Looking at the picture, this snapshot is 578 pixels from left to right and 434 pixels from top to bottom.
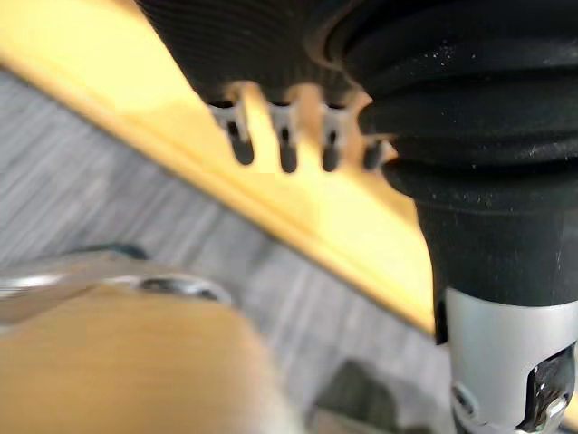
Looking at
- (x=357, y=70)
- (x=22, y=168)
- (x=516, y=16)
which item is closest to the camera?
(x=516, y=16)

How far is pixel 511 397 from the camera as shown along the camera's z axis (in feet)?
0.227

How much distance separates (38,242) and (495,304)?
0.594 m

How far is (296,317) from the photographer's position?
614mm

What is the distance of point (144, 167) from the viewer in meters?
0.538

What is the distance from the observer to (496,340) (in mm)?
64

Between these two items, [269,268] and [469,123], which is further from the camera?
[269,268]

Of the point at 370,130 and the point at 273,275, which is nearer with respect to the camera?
the point at 370,130

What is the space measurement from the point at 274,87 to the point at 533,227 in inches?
3.32

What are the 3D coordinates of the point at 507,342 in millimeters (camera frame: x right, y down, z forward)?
(51, 29, 62)

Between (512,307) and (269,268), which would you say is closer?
(512,307)

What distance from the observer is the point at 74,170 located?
49.4 cm

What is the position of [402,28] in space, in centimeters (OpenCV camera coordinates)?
(2.1, -3.5, 5.2)

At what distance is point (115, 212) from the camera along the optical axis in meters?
0.507

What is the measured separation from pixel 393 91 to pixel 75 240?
565 mm

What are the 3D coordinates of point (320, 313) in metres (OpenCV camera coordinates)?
(0.074, 0.230, 0.641)

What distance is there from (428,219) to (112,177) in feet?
1.894

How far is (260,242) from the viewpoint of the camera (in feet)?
1.992

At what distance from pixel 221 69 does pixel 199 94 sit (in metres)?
0.022

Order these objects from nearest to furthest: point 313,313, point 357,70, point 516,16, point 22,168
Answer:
point 516,16 < point 357,70 < point 22,168 < point 313,313

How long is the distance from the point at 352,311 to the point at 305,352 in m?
0.159

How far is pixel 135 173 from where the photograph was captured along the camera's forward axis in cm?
53.2

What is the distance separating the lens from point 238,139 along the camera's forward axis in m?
0.150
